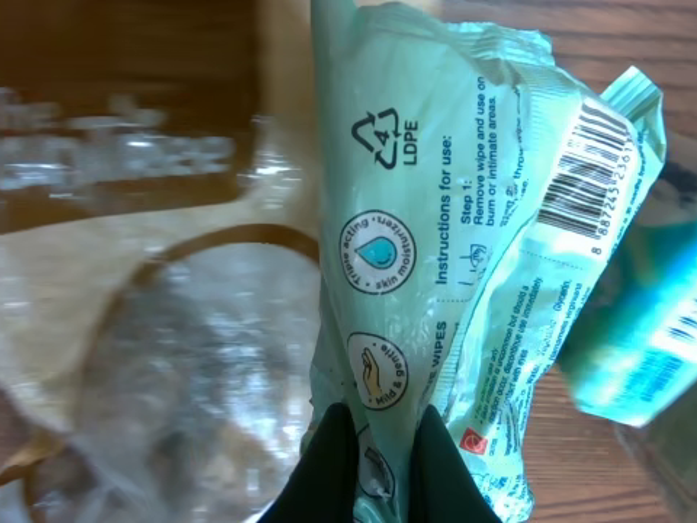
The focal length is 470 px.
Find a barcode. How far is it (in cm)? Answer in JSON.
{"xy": [581, 195], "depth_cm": 9.1}
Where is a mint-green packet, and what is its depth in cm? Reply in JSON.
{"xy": [490, 166], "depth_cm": 7.5}
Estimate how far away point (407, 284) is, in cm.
7.4
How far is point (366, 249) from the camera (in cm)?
7.3
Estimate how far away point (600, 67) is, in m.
0.14
